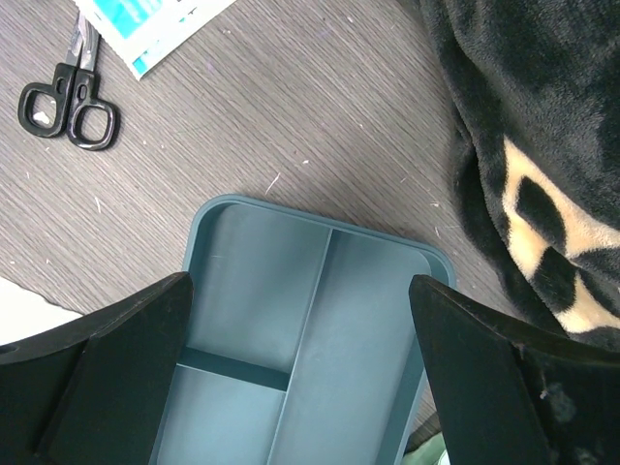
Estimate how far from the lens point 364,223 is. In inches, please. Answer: Roughly 9.6 inches.
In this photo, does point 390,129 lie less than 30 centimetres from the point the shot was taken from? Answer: Yes.
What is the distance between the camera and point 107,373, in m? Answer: It's 0.088 metres away.
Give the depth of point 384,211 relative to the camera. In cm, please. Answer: Roughly 24.3 centimetres.
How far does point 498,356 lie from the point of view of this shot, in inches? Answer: The depth is 3.3 inches.
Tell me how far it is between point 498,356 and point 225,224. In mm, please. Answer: 189 millimetres
